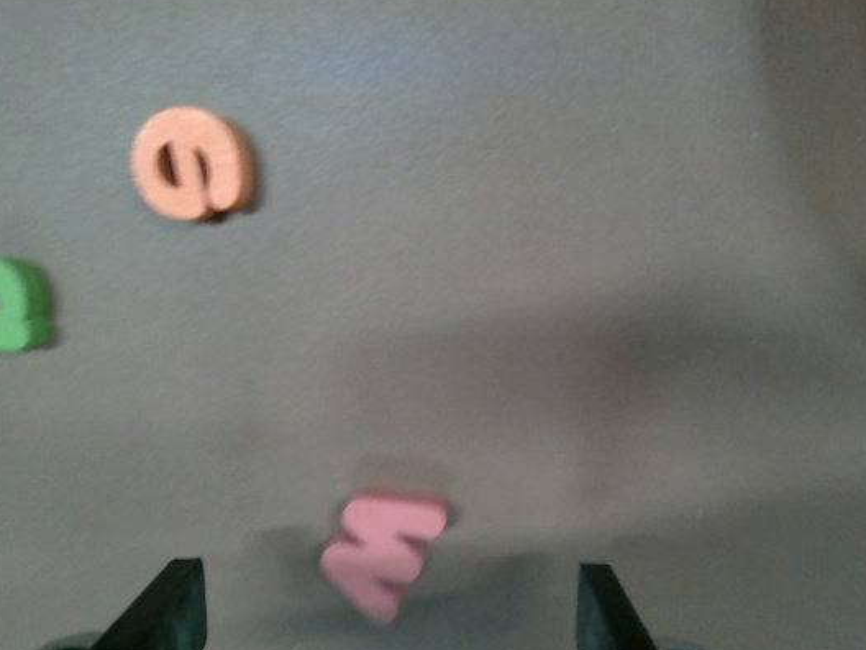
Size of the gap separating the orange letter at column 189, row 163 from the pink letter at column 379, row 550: 76 mm
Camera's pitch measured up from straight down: 10 degrees
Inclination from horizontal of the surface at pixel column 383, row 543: 3 degrees
